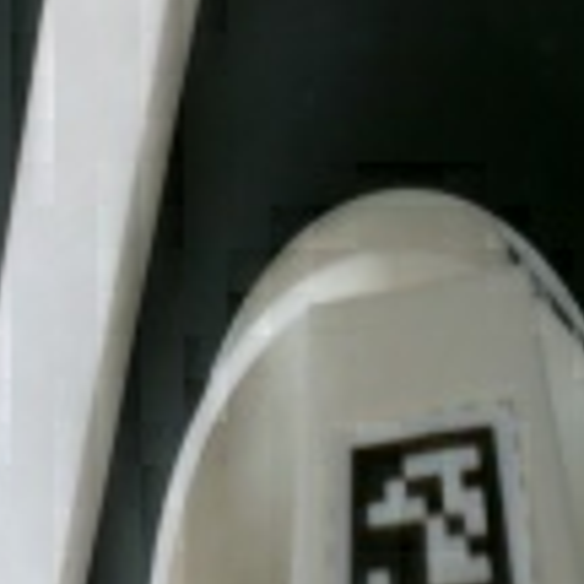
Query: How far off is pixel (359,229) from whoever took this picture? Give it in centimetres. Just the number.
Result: 15.9
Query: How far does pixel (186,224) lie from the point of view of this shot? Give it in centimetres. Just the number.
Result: 18.4
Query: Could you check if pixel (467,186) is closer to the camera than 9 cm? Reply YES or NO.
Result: NO
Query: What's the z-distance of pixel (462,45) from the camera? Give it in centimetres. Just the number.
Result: 17.1
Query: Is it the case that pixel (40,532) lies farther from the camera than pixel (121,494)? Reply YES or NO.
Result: NO
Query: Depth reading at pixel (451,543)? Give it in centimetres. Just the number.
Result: 10.7
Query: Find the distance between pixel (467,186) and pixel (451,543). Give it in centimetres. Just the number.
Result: 7.7
